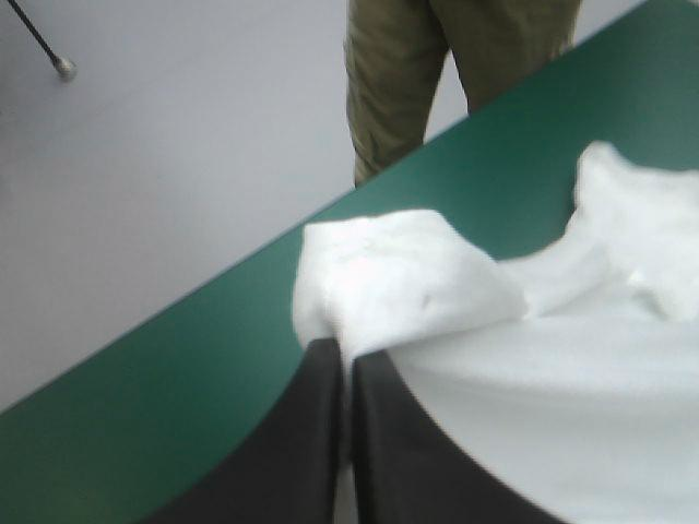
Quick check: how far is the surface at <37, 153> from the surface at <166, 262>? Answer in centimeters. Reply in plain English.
The vector from the surface at <37, 153> to the surface at <166, 262> has a length of 89.1 cm.
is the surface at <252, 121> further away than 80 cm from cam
yes
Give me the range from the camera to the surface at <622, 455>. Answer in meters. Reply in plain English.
The surface at <622, 455> has a depth from the camera of 0.378 m.
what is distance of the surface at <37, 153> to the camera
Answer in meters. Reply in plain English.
The surface at <37, 153> is at a depth of 2.193 m.
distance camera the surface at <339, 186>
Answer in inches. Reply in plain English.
From the lens, the surface at <339, 186> is about 68.9 in away.
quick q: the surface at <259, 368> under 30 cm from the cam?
no
